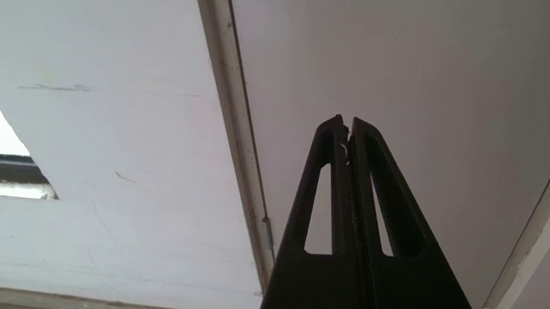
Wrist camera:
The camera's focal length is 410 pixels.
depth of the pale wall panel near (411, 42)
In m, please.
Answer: The depth of the pale wall panel near (411, 42) is 0.539 m.
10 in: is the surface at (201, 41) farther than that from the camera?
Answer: Yes
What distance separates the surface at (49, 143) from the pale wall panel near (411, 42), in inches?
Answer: The distance from the surface at (49, 143) to the pale wall panel near (411, 42) is 25.6 in.
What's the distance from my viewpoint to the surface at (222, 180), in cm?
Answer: Along the camera's viewing axis, the surface at (222, 180) is 76.3 cm out.
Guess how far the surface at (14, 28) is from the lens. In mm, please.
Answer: The surface at (14, 28) lies at roughly 619 mm from the camera.
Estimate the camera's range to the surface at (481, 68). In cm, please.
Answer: The surface at (481, 68) appears at a camera distance of 54.2 cm.
